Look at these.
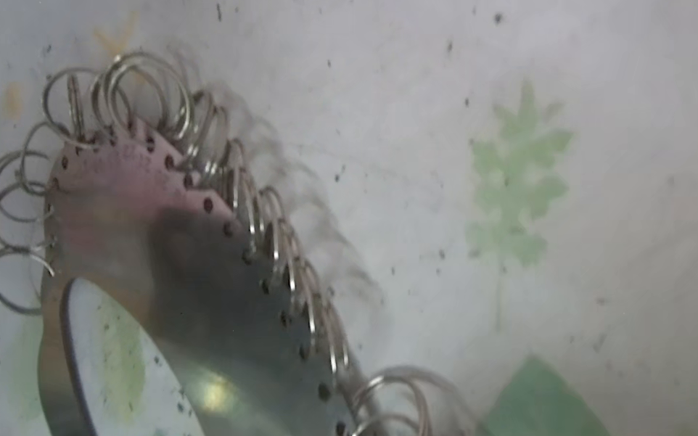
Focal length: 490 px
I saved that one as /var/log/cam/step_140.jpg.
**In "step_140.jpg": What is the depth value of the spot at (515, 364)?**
~9.6 cm.

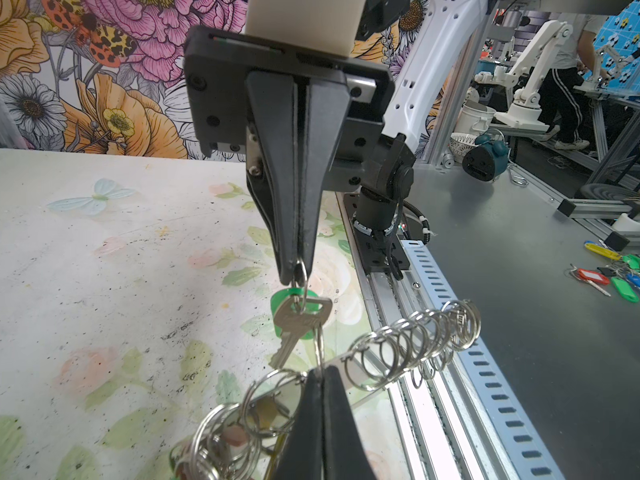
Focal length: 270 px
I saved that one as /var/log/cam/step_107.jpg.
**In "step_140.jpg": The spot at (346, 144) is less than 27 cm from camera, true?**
Yes.

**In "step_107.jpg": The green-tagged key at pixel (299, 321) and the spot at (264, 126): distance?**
~7.5 cm.

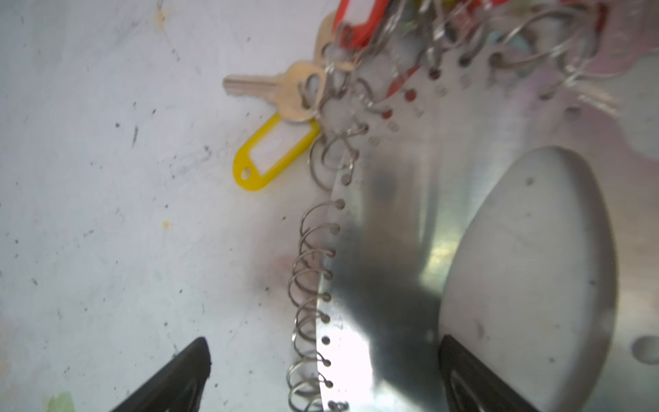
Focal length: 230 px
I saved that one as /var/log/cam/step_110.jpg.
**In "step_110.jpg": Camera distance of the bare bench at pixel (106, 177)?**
~13.9 cm.

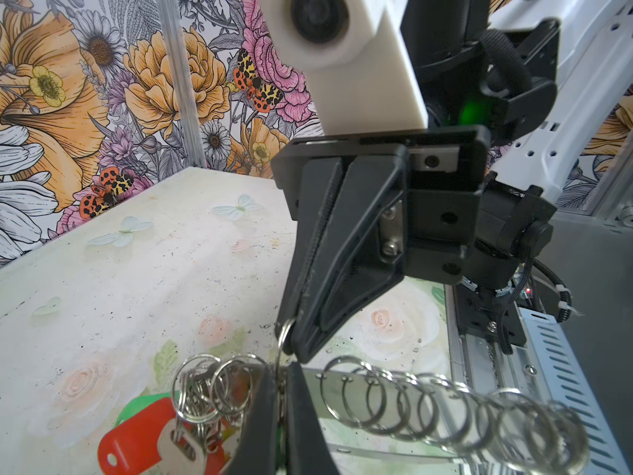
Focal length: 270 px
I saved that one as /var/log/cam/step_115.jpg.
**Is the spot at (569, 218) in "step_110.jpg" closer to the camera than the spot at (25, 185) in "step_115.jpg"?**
Yes.

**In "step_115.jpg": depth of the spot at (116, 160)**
~60.3 cm.

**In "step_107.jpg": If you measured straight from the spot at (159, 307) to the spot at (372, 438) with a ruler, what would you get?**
~25.6 cm.

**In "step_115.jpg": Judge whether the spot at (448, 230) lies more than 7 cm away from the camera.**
Yes.

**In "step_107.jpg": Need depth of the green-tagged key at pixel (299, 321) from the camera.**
~11.3 cm.

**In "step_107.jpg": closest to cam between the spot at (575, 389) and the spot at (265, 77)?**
The spot at (265, 77).

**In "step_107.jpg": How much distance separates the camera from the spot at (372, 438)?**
~23.8 cm.

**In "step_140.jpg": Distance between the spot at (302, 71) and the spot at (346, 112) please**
~1.8 cm.

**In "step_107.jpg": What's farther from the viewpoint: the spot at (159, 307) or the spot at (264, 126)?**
The spot at (159, 307).

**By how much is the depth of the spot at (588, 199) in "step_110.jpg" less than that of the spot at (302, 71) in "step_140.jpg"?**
5.2 cm.

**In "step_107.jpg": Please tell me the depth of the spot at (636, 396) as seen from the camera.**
~28.8 cm.

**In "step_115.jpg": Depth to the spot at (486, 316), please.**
~38.1 cm.

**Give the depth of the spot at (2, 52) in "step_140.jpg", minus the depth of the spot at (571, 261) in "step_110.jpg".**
14.0 cm.

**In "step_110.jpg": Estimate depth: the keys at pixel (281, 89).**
~10.7 cm.

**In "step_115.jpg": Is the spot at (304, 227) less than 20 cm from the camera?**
Yes.

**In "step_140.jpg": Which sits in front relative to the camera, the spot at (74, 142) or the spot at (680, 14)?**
The spot at (680, 14).

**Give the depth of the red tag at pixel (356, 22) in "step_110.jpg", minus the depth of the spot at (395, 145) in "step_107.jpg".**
-26.4 cm.

